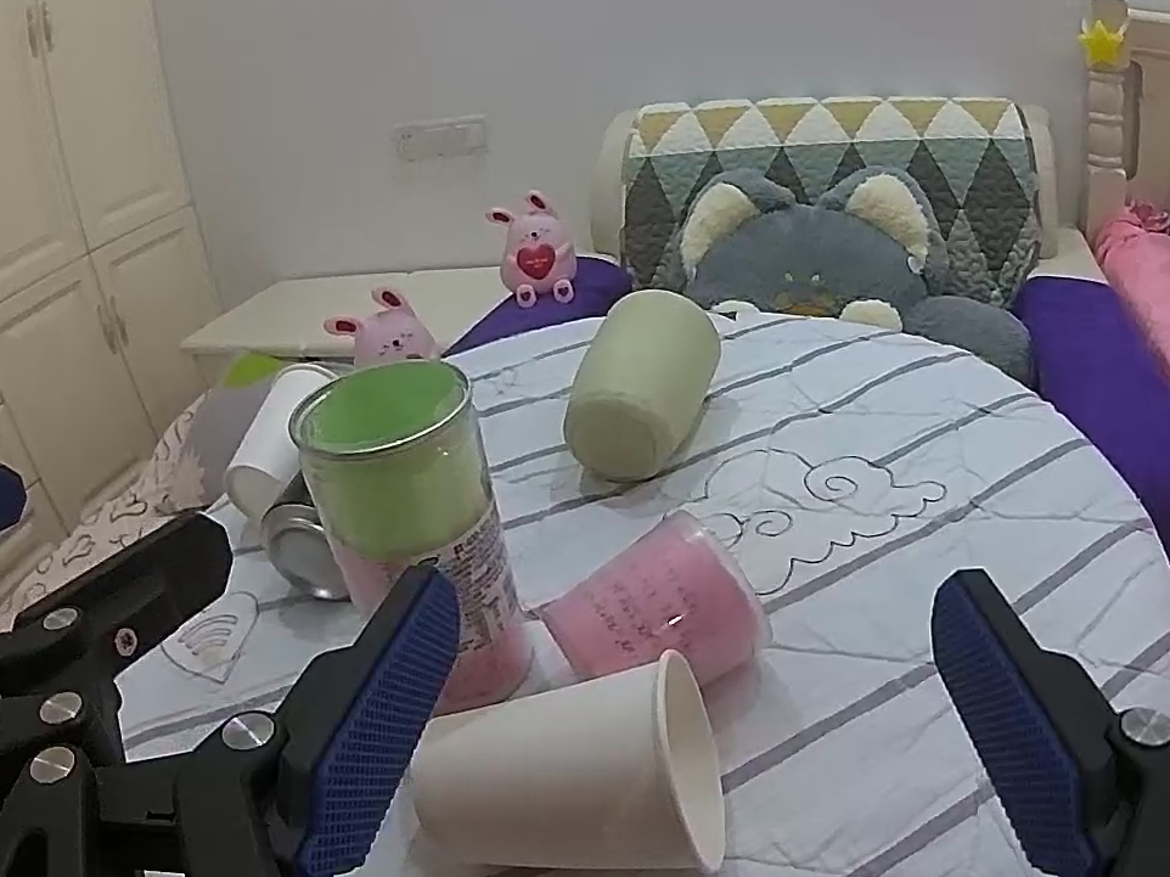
Operator: In pixel coordinates where y counts downward from the top row, which of the pale green cup at (642,386) or the pink plastic cup at (658,605) has the smaller y value?
Robot: the pale green cup
Operator: To make the pink plastic cup at (658,605) as far from the camera as the pale green cup at (642,386), which way would the pink plastic cup at (658,605) need to move, toward the camera or away from the camera?
Robot: away from the camera
Operator: Reading the picture downward from its upper edge, which comes last, the white paper cup at (573,769) or the pale green cup at (642,386)?
Robot: the white paper cup
